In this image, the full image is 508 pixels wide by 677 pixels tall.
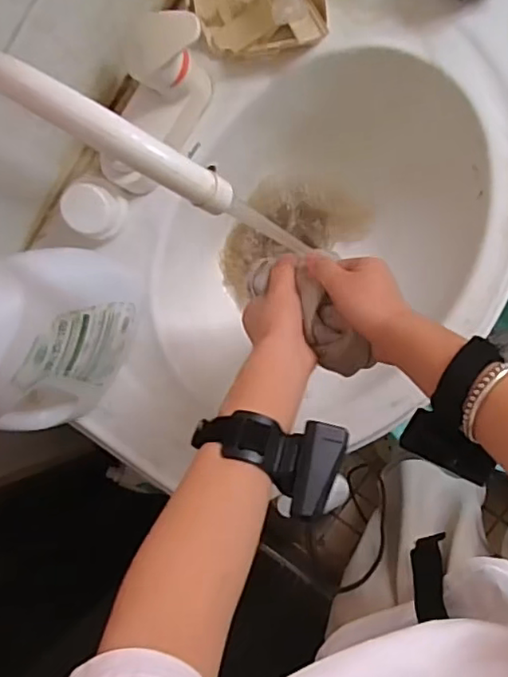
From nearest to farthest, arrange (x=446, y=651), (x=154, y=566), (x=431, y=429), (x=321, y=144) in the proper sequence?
(x=446, y=651), (x=154, y=566), (x=431, y=429), (x=321, y=144)

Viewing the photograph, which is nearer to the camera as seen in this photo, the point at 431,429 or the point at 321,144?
the point at 431,429

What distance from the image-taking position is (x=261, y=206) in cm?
73.3

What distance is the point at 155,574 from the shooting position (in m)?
0.352

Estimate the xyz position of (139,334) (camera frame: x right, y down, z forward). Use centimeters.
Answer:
(-11.5, -0.1, 65.2)

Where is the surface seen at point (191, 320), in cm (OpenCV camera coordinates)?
(-6.6, -1.6, 69.4)

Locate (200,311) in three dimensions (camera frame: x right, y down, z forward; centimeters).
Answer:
(-5.7, -2.7, 70.4)

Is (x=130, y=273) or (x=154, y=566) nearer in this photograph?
(x=154, y=566)

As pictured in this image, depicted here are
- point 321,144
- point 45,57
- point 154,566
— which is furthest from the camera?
point 321,144

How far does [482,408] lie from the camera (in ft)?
1.176

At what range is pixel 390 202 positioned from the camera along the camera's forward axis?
26.67 inches

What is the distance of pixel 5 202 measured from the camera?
0.653 m

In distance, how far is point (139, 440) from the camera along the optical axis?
66.5 cm

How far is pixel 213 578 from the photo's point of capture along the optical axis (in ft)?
1.156

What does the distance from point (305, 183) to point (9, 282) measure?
368 mm

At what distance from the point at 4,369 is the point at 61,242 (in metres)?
0.229

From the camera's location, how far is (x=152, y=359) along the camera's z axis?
66.1cm

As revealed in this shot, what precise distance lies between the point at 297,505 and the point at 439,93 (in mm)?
428

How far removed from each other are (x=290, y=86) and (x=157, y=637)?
1.865 ft

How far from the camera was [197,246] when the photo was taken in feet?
2.294

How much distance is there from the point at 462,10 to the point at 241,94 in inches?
8.66

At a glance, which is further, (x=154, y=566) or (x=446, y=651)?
(x=154, y=566)

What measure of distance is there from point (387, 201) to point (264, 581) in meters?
0.857
